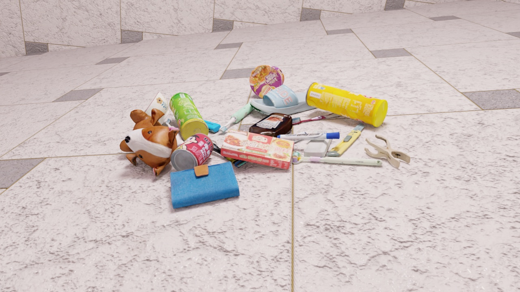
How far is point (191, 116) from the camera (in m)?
1.000
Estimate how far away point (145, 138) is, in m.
0.810
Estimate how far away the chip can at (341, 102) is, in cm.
99.7
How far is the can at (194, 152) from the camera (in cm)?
84.5
